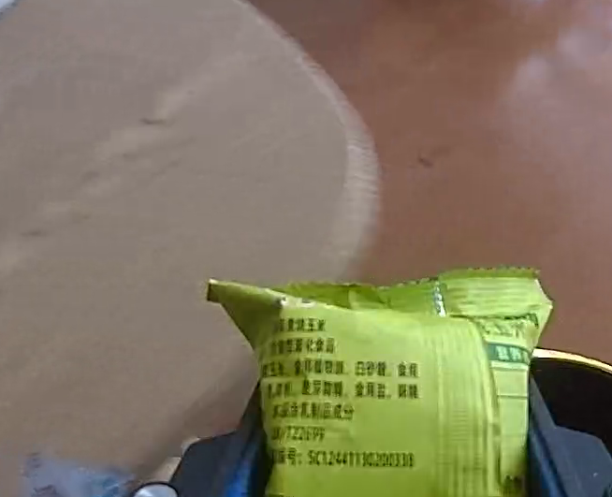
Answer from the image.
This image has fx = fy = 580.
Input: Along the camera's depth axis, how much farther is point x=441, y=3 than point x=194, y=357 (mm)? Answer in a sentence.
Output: Measured from the camera, point x=441, y=3 sits behind point x=194, y=357 by 781 millimetres.
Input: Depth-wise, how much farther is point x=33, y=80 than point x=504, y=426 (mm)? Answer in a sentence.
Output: Point x=33, y=80 is more remote from the camera than point x=504, y=426 by 295 millimetres.
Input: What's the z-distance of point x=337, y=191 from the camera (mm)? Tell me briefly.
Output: The range from the camera to point x=337, y=191 is 236 millimetres.
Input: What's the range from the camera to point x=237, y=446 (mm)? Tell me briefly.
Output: The range from the camera to point x=237, y=446 is 97 millimetres.
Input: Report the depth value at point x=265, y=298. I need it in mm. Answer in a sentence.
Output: From the viewpoint of this photo, point x=265, y=298 is 116 millimetres away.
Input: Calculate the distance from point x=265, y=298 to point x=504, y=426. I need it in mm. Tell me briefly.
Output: Point x=265, y=298 and point x=504, y=426 are 53 millimetres apart.
